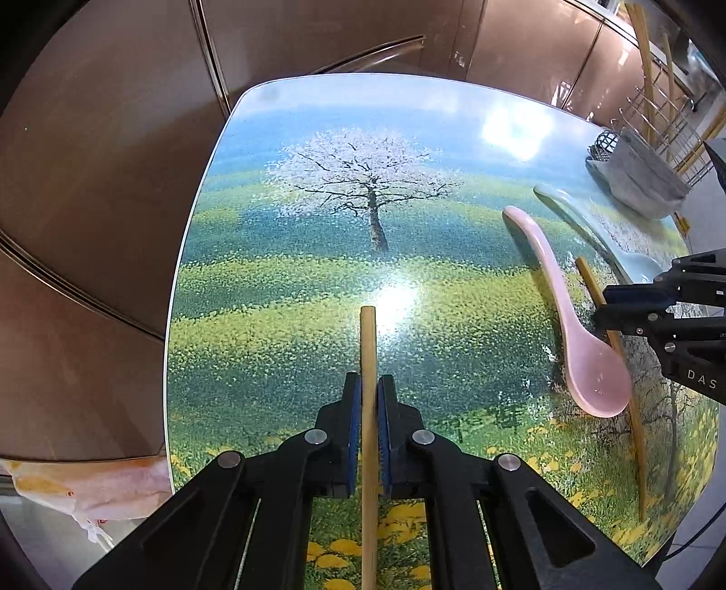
### Q: distance between the spot at x=440, y=97 and the spot at x=377, y=98 (cm)?
7.0 centimeters

### Q: distance between the spot at x=534, y=294 and the spot at x=477, y=414 (cm)?
8.1 centimeters

### Q: distance between the spot at x=191, y=139 and the spot at x=398, y=195 (cm)?
24.0 centimeters

### Could you estimate how far the spot at x=440, y=97 is from the camera (cm)?
22.4 centimeters

### How far is the spot at x=377, y=98 from me, looking through this camera (cm)?
21.4 centimeters

### What's the depth of the spot at x=398, y=195 in this frame (cm)?
16.8 centimeters

### Is it more than 52 centimeters from the camera to the spot at x=191, y=139? Return a boolean.
False

### What distance is the spot at x=477, y=414 from the camera at (cm)?
12.5 centimeters

